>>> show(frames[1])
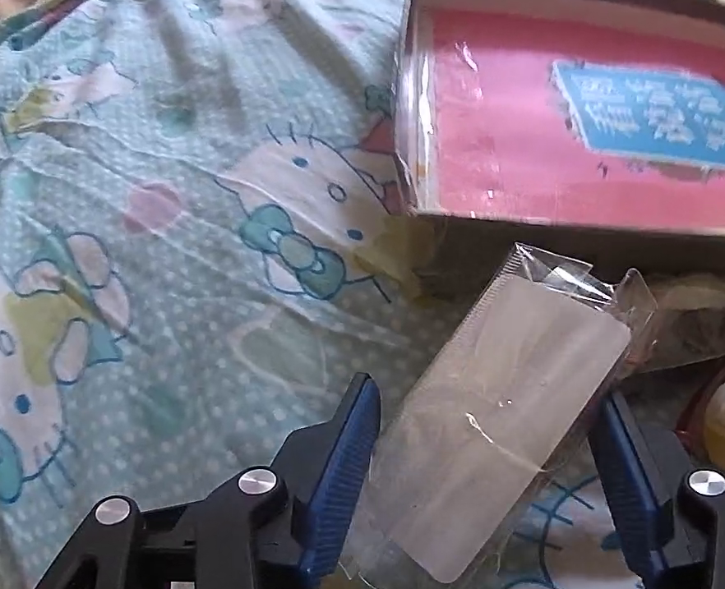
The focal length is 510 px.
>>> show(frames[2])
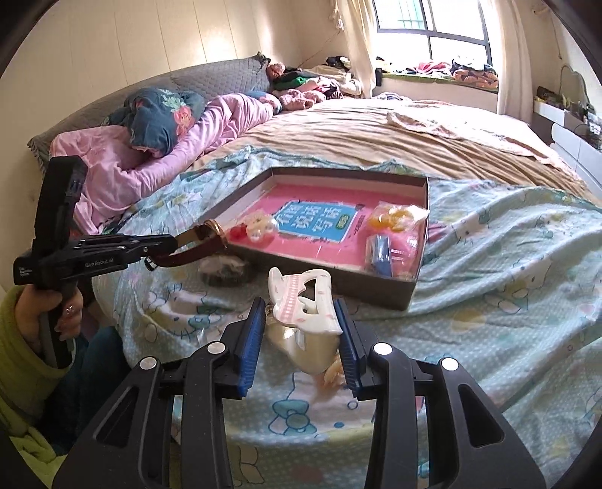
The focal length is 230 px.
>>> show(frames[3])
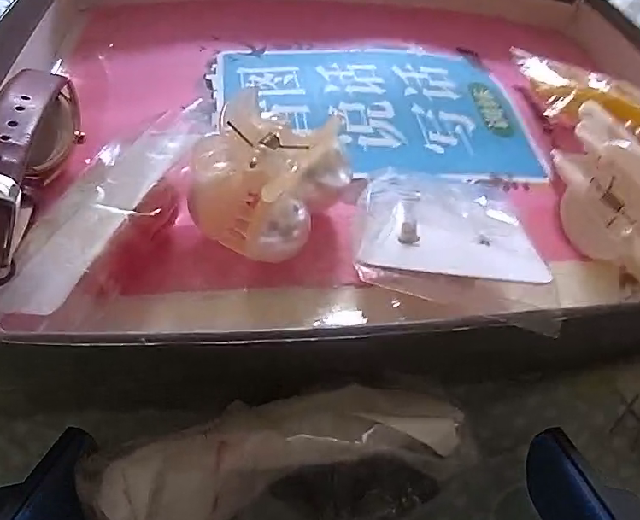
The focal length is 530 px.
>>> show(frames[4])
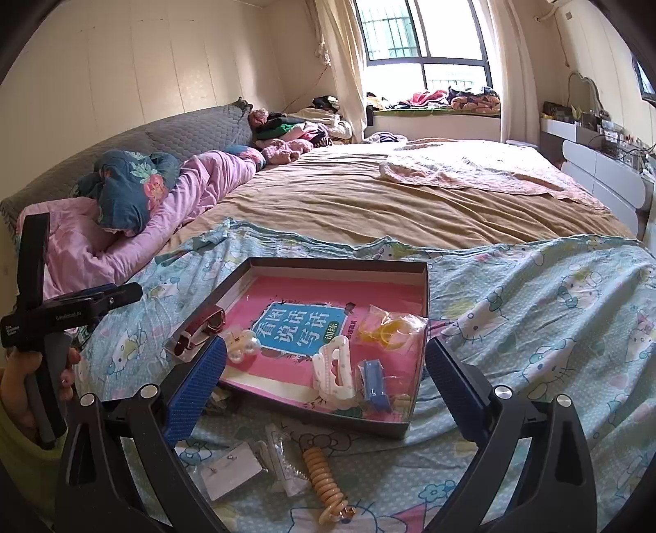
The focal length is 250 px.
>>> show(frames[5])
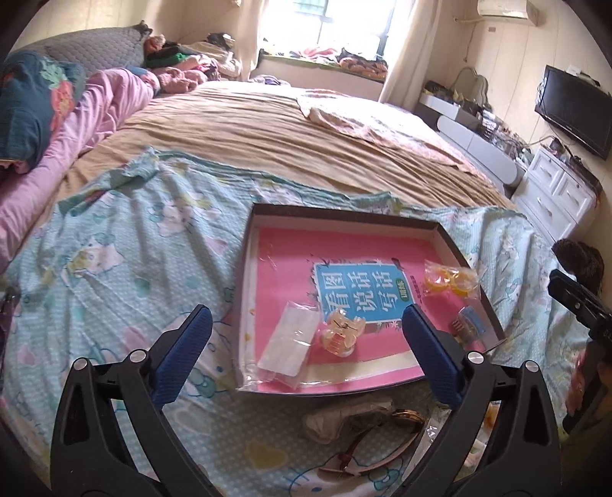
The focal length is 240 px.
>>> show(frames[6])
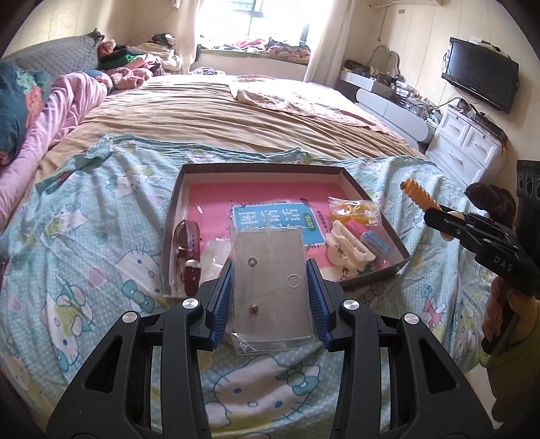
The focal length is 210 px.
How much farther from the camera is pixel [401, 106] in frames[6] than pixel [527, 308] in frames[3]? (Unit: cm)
152.5 cm

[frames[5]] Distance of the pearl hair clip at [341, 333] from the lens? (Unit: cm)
Approximately 19.5 cm

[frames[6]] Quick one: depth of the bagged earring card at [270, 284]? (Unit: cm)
Approximately 10.4 cm

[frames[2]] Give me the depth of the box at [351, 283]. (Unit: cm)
Approximately 20.2 cm

